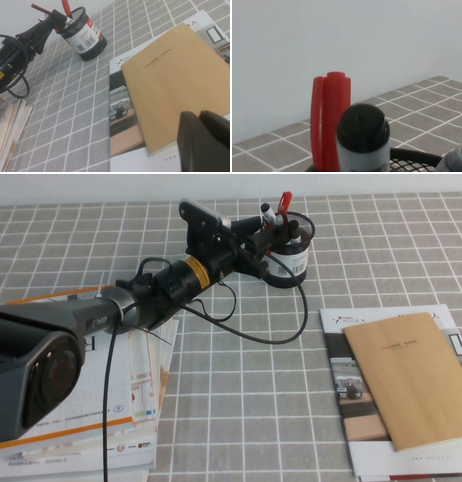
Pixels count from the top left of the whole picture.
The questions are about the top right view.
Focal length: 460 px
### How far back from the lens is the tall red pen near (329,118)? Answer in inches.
Approx. 7 in

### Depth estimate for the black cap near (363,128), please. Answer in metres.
Approx. 0.13 m

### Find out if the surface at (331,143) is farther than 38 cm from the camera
Nope

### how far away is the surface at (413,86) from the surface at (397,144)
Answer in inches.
Approx. 8 in

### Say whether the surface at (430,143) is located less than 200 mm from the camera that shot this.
Nope

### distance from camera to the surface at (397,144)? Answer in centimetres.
Approx. 47 cm

